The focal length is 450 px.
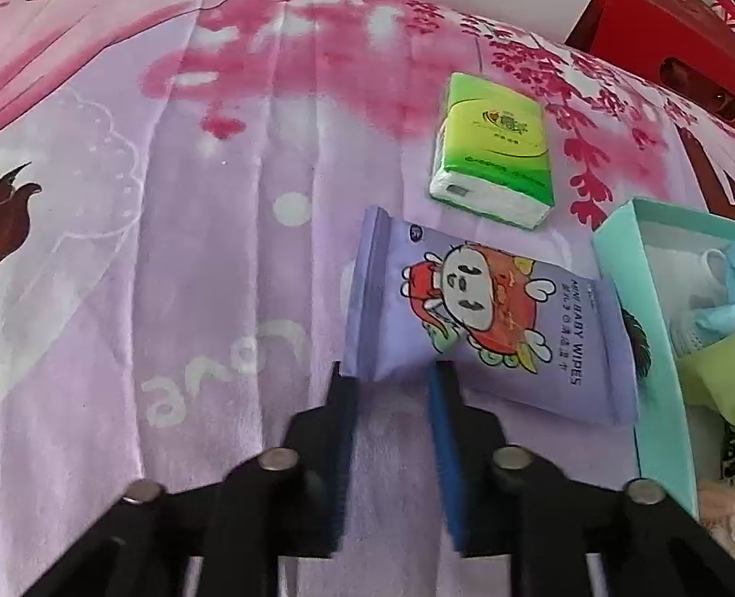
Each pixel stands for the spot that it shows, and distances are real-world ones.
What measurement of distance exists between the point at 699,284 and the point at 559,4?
0.225 meters

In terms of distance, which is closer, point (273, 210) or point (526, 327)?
point (526, 327)

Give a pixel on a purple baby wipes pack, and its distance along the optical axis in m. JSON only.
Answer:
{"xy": [492, 321], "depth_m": 0.126}

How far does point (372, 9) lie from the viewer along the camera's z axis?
219 millimetres

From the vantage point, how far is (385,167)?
0.168 meters

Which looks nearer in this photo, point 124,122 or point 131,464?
point 131,464

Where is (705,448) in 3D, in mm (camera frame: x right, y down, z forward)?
(142, 68, 142)

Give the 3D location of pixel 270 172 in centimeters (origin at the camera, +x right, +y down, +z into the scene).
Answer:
(-3.5, -4.5, 15.5)

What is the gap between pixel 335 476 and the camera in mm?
79

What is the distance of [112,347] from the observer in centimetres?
11.5

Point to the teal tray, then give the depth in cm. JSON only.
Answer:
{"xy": [622, 241], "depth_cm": 15.3}

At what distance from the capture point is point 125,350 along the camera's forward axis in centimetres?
11.6

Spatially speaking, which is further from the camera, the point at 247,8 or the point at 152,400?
the point at 247,8

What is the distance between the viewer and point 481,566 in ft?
0.366

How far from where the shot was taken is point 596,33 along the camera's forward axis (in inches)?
11.99

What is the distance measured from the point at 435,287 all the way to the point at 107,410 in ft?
0.334

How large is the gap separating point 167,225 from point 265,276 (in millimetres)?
38

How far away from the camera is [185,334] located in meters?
0.123
